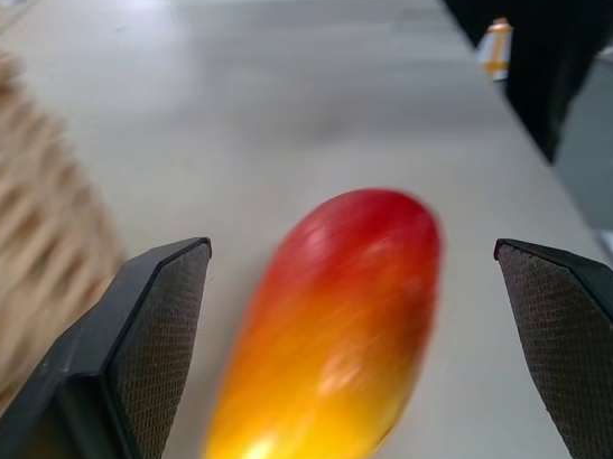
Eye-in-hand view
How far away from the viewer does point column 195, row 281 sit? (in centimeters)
9.7

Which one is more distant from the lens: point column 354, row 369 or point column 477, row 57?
point column 477, row 57

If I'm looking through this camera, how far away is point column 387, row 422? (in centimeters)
11.4

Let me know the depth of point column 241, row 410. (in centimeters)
10.9

